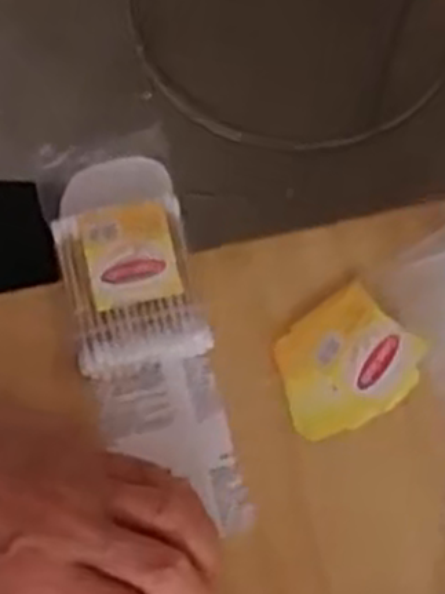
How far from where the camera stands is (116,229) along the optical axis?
0.483 meters

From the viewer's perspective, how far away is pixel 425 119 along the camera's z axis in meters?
1.117

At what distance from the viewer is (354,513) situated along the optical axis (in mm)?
469

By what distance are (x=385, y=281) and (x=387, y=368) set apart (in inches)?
1.64

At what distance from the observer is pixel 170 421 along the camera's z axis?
480 mm

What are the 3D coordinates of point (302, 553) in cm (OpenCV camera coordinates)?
(3.3, 10.6, 46.6)

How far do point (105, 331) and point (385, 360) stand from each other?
0.399 feet

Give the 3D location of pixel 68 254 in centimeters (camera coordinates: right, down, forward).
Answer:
(-6.8, -1.9, 49.0)

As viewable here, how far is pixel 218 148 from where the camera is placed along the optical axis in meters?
1.063

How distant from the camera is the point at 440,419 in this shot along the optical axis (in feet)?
1.566

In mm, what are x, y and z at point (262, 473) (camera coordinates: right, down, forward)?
(17, 75, 475)

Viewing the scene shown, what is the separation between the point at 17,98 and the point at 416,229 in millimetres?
623

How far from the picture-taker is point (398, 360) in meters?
0.482

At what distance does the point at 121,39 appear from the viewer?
3.411 ft

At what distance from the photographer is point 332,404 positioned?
47.7 cm
